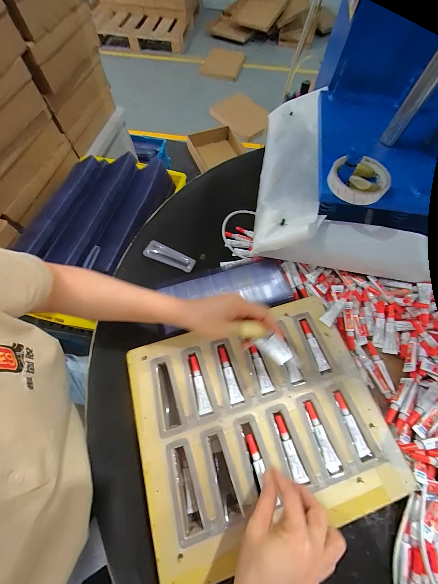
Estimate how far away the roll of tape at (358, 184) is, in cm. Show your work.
Edges: (326, 181), (391, 181)
Real size ≈ 10.1 cm
Apparent size = 391 - 326 = 65 px
Focal length ≈ 230 px
Depth = focal length * real size / apparent size = 230 * 10.1 / 65 = 35.7 cm
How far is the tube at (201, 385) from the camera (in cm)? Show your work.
Edges: (194, 353), (206, 414)
Real size ≈ 9.6 cm
Apparent size = sqrt((206 - 194)^2 + (414 - 353)^2) = 62 px
Depth = focal length * real size / apparent size = 230 * 9.6 / 62 = 35.6 cm
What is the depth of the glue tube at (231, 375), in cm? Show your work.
Edges: (221, 345), (237, 404)
Real size ≈ 9.6 cm
Apparent size = sqrt((237 - 221)^2 + (404 - 345)^2) = 61 px
Depth = focal length * real size / apparent size = 230 * 9.6 / 61 = 36.2 cm
